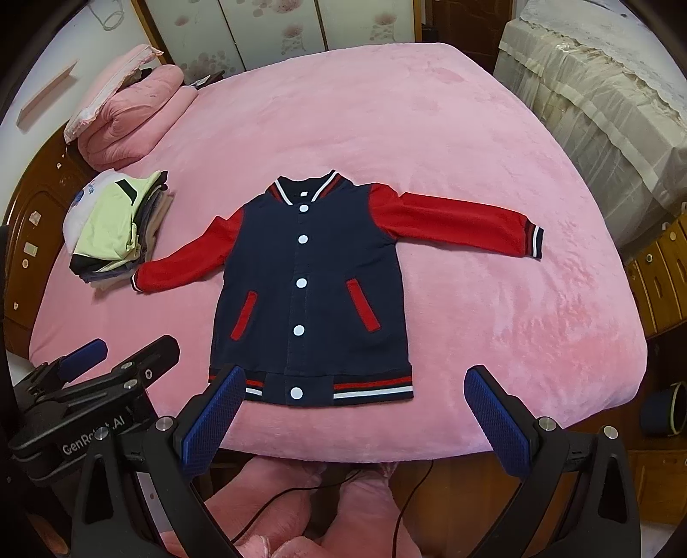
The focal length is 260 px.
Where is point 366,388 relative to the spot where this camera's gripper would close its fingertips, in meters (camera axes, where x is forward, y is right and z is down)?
(0.261, 0.028, 0.112)

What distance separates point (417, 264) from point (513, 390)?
294 mm

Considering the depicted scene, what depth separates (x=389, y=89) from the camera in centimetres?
79.3

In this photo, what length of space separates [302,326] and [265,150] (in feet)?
1.818

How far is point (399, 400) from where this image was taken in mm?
382

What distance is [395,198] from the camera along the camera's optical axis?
20.70 inches

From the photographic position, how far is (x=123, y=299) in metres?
0.507

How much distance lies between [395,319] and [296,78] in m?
1.222

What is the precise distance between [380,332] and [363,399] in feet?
0.368

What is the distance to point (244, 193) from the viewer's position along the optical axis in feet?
1.963

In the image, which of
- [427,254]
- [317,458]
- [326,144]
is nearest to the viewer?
[317,458]

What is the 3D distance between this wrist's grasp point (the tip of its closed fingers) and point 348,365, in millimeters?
286

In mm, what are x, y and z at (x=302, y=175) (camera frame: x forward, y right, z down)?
(603, -111, -294)

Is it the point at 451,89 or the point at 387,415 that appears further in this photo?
the point at 451,89

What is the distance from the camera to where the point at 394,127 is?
66.7 centimetres

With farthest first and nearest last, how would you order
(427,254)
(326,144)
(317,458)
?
1. (326,144)
2. (427,254)
3. (317,458)

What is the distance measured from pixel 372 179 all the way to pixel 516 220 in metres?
0.348

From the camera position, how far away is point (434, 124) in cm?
66.8

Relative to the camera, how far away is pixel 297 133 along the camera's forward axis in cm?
68.8

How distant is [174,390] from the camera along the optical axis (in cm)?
41.0

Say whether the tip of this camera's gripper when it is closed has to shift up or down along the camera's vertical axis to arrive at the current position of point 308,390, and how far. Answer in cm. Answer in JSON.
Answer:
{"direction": "down", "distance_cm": 11.7}

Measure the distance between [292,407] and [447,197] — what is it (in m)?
0.535

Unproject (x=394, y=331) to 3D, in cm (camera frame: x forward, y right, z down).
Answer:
(42.4, 7.8, 6.3)

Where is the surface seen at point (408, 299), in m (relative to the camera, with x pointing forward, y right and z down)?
(0.450, 0.106, 0.011)

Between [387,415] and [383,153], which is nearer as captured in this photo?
[387,415]

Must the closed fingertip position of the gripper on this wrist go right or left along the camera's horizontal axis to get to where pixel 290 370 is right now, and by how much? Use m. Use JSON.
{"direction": "left", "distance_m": 0.094}

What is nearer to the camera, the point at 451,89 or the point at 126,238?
the point at 126,238
